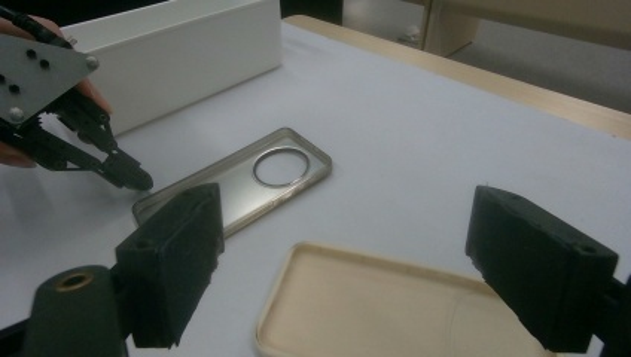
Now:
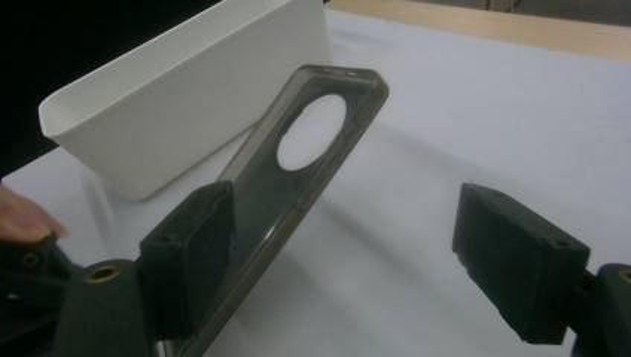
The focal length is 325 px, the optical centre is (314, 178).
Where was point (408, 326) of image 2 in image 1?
[315, 219]
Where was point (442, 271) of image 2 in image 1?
[342, 190]
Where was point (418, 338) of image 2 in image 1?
[320, 225]
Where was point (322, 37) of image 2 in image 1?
[277, 38]
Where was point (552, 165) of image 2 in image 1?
[421, 138]
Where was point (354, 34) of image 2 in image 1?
[303, 44]
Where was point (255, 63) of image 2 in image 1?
[222, 44]
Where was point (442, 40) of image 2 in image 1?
[367, 57]
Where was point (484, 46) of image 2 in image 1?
[394, 65]
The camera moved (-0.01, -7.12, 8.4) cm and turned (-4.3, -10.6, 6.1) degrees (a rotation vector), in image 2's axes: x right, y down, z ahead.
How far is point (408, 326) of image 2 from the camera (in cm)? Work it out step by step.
In image 1: (315, 219)
Lens distortion: small
With the camera's turn undone = (315, 219) rotated by (4.3, 10.6, -6.1) degrees = (379, 191)
Disparity in y = 191 − 326 = -135 px
Pixels from centre = 191 − 178 = 13 px
Depth = (focal length × move down − pixels from centre × move ahead) / disparity = (325 × (-7.12) − 13 × 8.4) / (-135) = (-2314 − 109.2) / (-135) = -2423.2 / (-135) = 17.9 cm
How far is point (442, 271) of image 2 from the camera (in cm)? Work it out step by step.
In image 1: (342, 190)
Lens distortion: small
With the camera's turn undone = (342, 190) rotated by (4.3, 10.6, -6.1) degrees = (404, 159)
Disparity in y = 159 − 271 = -112 px
Pixels from centre = 159 − 178 = -19 px
Depth = (focal length × move down − pixels from centre × move ahead) / disparity = (325 × (-7.12) − (-19) × 8.4) / (-112) = (-2314 − (-159.6)) / (-112) = -2154.4 / (-112) = 19.2 cm
